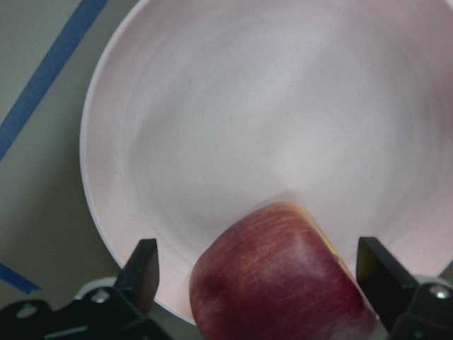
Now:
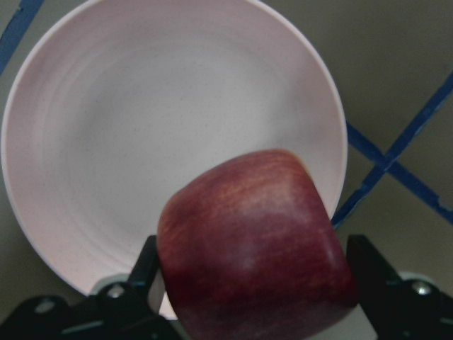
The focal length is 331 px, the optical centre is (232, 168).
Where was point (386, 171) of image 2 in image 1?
out of view
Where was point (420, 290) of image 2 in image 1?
on the gripper
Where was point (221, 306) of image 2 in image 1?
moved
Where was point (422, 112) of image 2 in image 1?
out of view
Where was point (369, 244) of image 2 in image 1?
on the gripper
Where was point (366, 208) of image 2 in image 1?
out of view
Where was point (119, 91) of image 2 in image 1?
[216, 70]
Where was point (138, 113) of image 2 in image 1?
[235, 99]
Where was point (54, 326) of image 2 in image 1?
on the gripper
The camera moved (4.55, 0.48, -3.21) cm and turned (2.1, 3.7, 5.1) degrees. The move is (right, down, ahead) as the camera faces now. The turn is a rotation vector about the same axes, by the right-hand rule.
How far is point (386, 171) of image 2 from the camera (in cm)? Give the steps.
Same point in image 1: out of view, so can't triangulate
Depth by eye ≈ 23.4 cm
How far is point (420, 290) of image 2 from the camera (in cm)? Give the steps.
Same point in image 1: it moves with the camera, so can't triangulate
Depth by eye ≈ 9.9 cm
